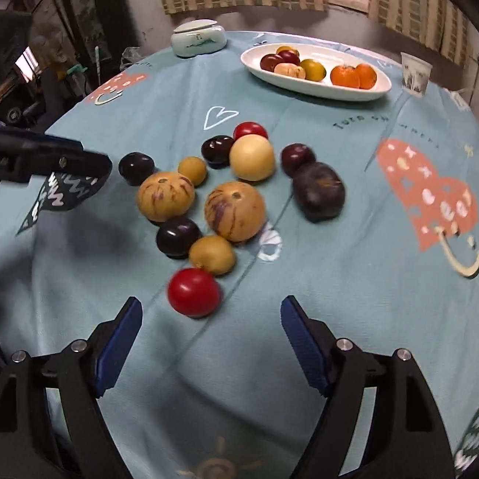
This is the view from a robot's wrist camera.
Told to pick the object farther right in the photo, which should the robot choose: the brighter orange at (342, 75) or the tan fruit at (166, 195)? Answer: The brighter orange
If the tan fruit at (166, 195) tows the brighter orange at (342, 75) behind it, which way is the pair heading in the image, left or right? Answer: Left
